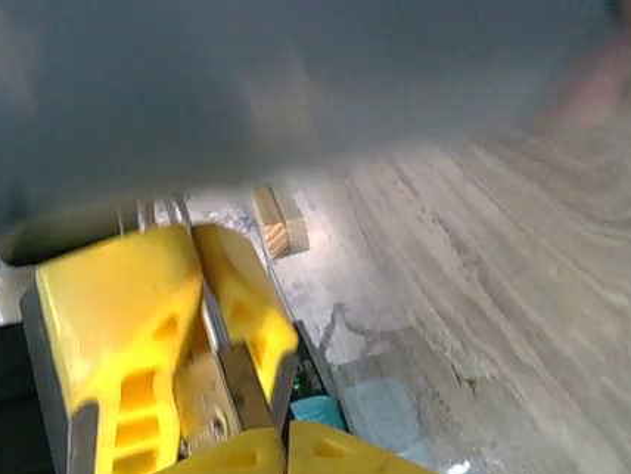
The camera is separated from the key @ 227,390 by eleven centimetres.
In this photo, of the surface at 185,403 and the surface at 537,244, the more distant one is the surface at 185,403.
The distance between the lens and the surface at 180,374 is twelve centimetres.
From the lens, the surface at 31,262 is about eighteen centimetres away.
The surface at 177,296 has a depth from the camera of eleven centimetres.
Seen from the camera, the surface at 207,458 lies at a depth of eight centimetres.
